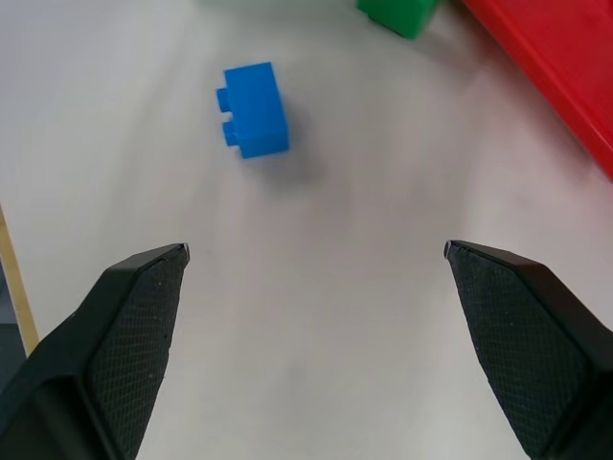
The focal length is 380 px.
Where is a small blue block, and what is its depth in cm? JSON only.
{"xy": [256, 128], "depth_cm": 14.3}
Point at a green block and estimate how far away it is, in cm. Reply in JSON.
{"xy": [405, 16], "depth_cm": 16.0}
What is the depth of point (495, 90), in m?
0.162
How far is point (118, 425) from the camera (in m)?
0.063
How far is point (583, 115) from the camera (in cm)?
12.7
